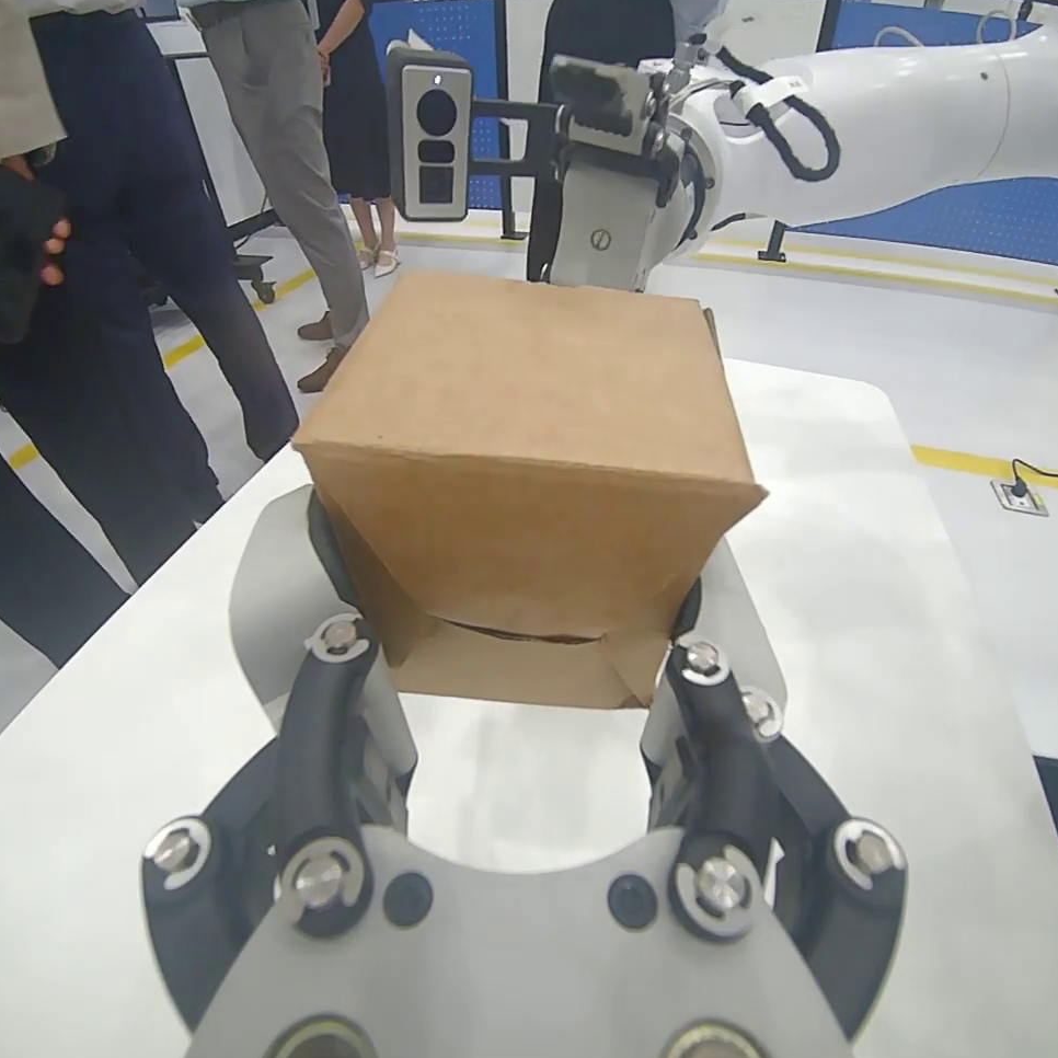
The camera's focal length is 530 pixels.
How far from the camera would you say the cardboard is?
A: 4.8 centimetres
B: 2.6 centimetres
C: 1.4 centimetres
D: 8.7 centimetres
=> D: 8.7 centimetres
Grasp planning: width of the cardboard?
A: 19.0 centimetres
B: 7.5 centimetres
C: 12.0 centimetres
D: 4.8 centimetres
=> B: 7.5 centimetres
